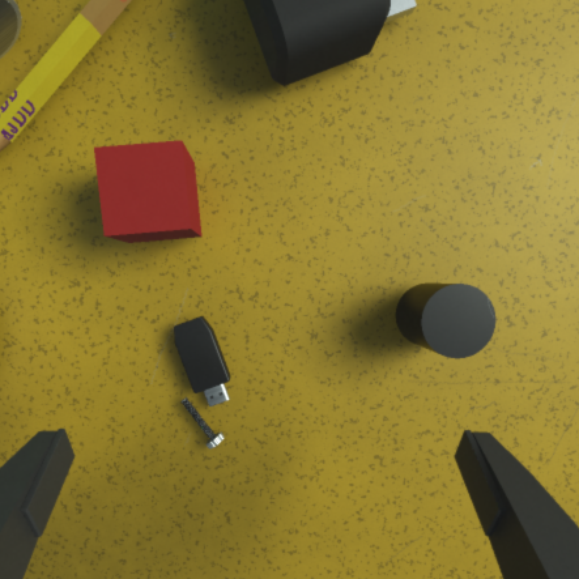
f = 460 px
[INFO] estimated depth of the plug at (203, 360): 16.4 centimetres
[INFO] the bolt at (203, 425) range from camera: 16.7 centimetres
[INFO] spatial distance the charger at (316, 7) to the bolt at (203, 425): 14.2 centimetres
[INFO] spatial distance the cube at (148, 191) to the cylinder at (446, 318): 10.2 centimetres
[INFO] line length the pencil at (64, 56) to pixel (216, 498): 16.8 centimetres
